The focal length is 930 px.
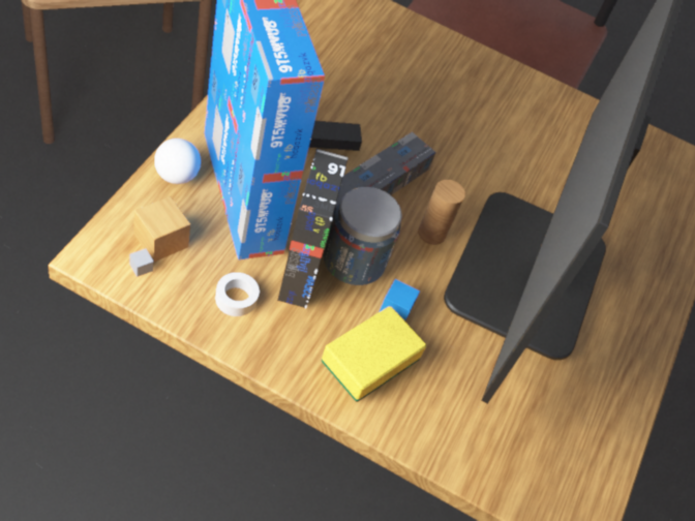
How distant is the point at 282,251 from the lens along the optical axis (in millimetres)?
1142

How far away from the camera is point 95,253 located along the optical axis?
1.10 metres

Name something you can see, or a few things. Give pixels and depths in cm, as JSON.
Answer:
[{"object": "ball", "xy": [177, 160], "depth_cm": 113.8}, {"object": "box", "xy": [311, 227], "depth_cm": 98.7}, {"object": "sponge", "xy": [372, 354], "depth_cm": 104.9}, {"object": "monitor", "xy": [572, 227], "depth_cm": 90.5}]

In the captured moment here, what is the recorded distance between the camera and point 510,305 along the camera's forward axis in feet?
3.79

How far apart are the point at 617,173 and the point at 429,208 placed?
398 millimetres

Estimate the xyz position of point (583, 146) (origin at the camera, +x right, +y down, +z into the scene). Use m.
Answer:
(0.298, -0.144, 1.187)

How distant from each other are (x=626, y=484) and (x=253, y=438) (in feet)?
3.54

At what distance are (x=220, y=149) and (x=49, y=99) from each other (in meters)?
1.25

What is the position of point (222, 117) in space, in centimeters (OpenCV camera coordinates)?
(-14.9, -17.1, 111.2)

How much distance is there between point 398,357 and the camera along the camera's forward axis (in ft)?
3.46

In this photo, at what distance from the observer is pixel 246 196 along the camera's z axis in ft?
3.42

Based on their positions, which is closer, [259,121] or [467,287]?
[259,121]

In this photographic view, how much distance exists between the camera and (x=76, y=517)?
1.82m

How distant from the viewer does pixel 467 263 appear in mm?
1183

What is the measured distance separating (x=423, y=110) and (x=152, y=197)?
1.382ft

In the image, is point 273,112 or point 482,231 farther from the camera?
point 482,231

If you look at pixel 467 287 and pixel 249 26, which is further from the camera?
pixel 467 287

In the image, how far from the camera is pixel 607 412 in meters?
1.10
